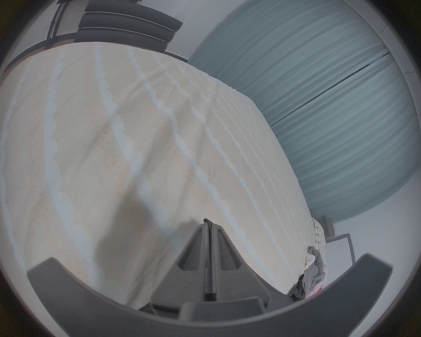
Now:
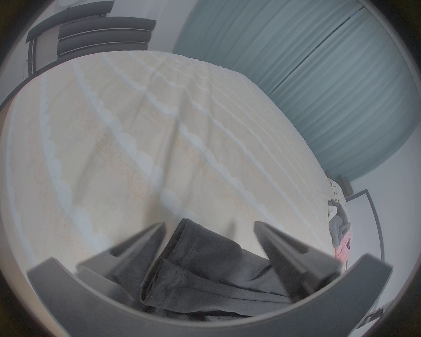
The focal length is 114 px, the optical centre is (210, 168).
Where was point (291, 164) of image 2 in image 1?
[279, 217]
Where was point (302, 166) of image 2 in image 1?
[290, 215]
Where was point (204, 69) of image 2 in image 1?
[211, 87]
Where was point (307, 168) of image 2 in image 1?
[294, 216]
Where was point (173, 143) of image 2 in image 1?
[122, 218]
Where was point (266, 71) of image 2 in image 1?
[275, 101]
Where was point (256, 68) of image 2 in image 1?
[266, 96]
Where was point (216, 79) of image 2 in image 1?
[220, 102]
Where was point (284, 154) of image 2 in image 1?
[274, 206]
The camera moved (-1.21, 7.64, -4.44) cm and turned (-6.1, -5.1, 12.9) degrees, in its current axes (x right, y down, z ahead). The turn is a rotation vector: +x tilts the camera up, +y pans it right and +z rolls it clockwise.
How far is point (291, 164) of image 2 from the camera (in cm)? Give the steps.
Same point in image 1: (279, 217)
Lens distortion: too large to triangulate
Depth by eye ≈ 32.4 cm
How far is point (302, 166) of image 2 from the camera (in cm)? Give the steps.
Same point in image 1: (290, 215)
Lens distortion: too large to triangulate
Depth by eye ≈ 39.9 cm
